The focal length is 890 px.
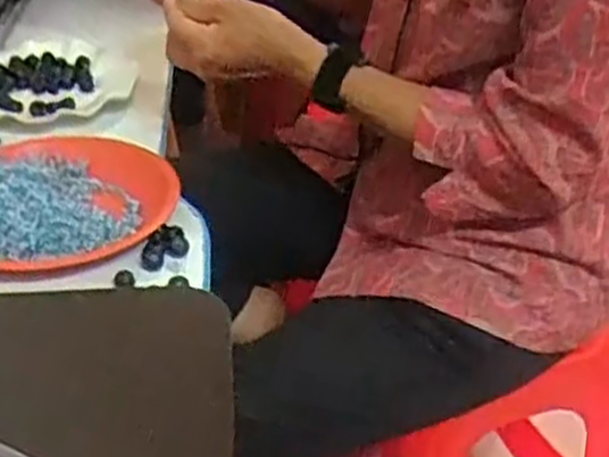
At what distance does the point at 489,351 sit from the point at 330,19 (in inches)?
17.04

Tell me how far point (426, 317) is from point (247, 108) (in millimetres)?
299

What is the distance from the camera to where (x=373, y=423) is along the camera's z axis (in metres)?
0.779

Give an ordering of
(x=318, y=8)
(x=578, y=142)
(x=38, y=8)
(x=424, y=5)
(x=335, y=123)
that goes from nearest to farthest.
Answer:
1. (x=578, y=142)
2. (x=424, y=5)
3. (x=335, y=123)
4. (x=318, y=8)
5. (x=38, y=8)

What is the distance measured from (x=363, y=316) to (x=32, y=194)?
0.290 m

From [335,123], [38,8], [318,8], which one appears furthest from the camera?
[38,8]

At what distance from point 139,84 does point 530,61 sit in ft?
1.472

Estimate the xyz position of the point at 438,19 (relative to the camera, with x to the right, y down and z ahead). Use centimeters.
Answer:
(10.9, -17.0, 72.4)

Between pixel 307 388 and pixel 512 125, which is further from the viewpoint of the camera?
pixel 307 388

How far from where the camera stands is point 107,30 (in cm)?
119.6

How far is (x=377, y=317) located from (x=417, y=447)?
9.68 inches

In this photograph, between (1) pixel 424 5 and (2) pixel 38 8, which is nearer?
(1) pixel 424 5

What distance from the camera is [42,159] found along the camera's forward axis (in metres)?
0.773

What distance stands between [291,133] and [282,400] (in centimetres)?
28.9

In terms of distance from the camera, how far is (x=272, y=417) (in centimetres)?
76.7

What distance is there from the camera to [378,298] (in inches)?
30.49

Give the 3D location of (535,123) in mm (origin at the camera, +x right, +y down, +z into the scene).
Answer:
(174, -79, 667)

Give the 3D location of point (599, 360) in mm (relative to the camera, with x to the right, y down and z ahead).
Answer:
(293, 131, 879)

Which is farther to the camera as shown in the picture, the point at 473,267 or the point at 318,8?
the point at 318,8

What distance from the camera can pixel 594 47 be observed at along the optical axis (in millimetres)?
616

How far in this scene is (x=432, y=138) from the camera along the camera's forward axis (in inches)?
28.01

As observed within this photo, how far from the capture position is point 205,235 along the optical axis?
713mm

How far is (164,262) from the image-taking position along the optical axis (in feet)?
2.225
